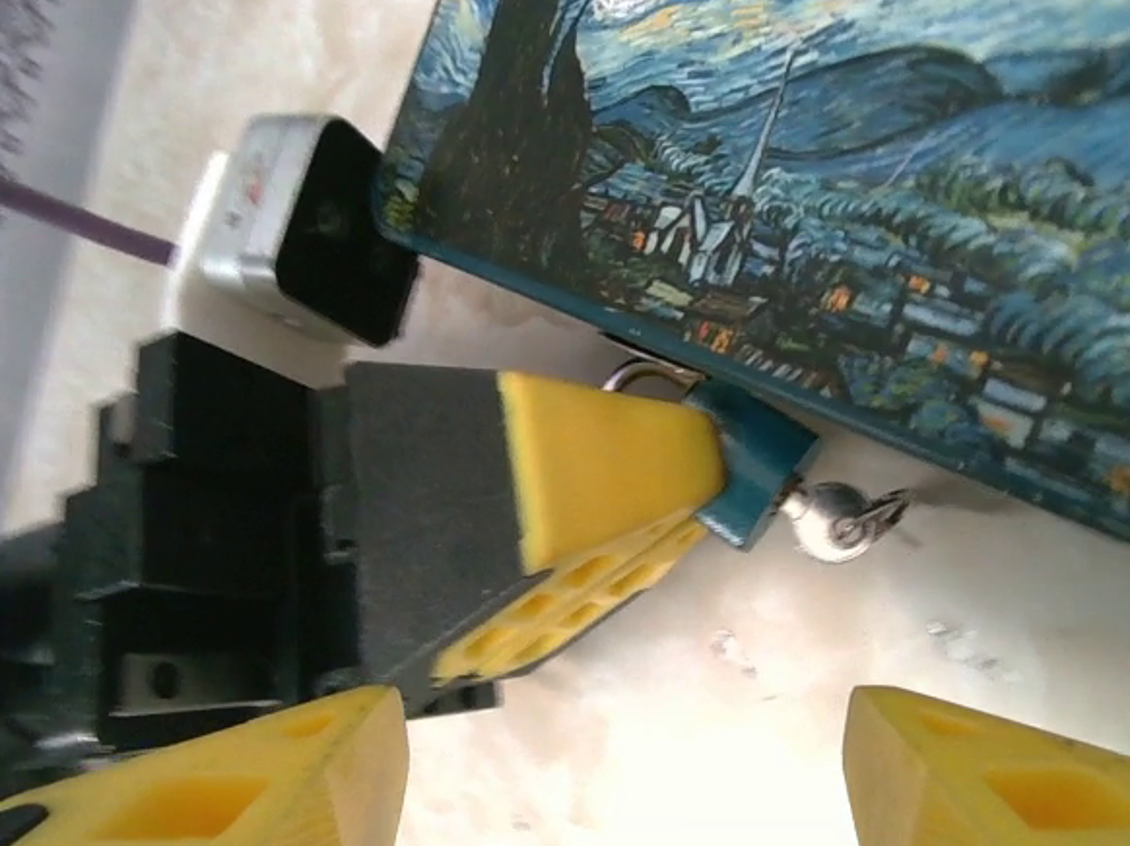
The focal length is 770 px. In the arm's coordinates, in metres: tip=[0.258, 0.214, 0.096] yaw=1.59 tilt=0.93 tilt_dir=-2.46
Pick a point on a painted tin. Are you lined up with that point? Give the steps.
Painted tin: at (874, 177)
Going straight down, the gripper lands at: (886, 680)
Gap right in the picture ~ 0.032 m
Gap up in the picture ~ 0.066 m
Picture right, in the arm's axes = (cos(yaw), sin(yaw)) = (cos(1.59), sin(1.59)) = (-0.019, 1.000)
Picture up, in the arm's axes = (-sin(yaw), cos(yaw)) = (-1.000, -0.019)
Move = gap right * picture right + gap up * picture up = 0.032 * (-0.019, 1.000) + 0.066 * (-1.000, -0.019) = (-0.067, 0.031) m
Goal = tip + move = (0.258, 0.214) + (-0.067, 0.031) = (0.191, 0.245) m
Length of the move = sqrt((-0.067)**2 + 0.031**2) = 0.074 m
Lined up (within 0.02 m)? 0.074 >= 0.02, so no
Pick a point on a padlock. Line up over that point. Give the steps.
Padlock: at (754, 484)
Going straight down, the gripper lands at: (886, 680)
Gap right in the picture ~ -0.002 m
Gap up in the picture ~ 0.035 m
Picture right, in the arm's axes = (cos(yaw), sin(yaw)) = (cos(1.59), sin(1.59)) = (-0.019, 1.000)
Picture up, in the arm's axes = (-sin(yaw), cos(yaw)) = (-1.000, -0.019)
Move = gap right * picture right + gap up * picture up = -0.002 * (-0.019, 1.000) + 0.035 * (-1.000, -0.019) = (-0.035, -0.003) m
Goal = tip + move = (0.258, 0.214) + (-0.035, -0.003) = (0.223, 0.211) m
Length of the move = sqrt((-0.035)**2 + (-0.003)**2) = 0.035 m
Lined up before the move (within 0.02 m)? 0.035 >= 0.02, so no
